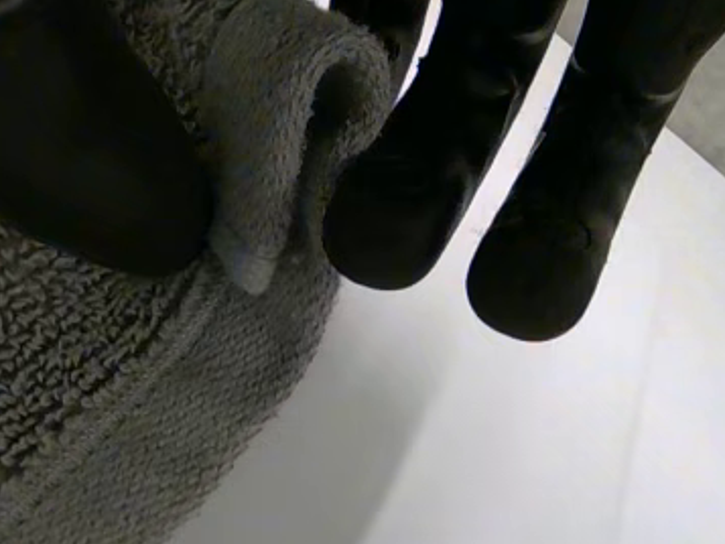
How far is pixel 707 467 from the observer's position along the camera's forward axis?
0.959 feet

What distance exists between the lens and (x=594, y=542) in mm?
228

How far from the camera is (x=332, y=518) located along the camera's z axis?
17.9 cm

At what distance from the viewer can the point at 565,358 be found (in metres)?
0.28

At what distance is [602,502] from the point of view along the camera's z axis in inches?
9.53

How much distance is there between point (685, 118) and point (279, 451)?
1.473 ft

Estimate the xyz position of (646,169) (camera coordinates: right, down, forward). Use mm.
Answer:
(154, -55, 461)

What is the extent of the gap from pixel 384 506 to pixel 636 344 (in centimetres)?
16.3

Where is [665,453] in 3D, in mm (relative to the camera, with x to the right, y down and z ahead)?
(103, 62, 280)

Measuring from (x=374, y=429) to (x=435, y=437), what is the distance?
0.066ft

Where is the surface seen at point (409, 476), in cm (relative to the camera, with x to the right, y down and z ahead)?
(1.2, 5.2, 20.2)

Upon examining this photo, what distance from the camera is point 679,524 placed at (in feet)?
0.85

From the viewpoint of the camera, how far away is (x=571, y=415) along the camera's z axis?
0.26 meters

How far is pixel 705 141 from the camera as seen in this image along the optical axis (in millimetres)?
547

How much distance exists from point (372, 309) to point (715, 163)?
1.289 feet

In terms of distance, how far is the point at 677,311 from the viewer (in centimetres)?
36.0
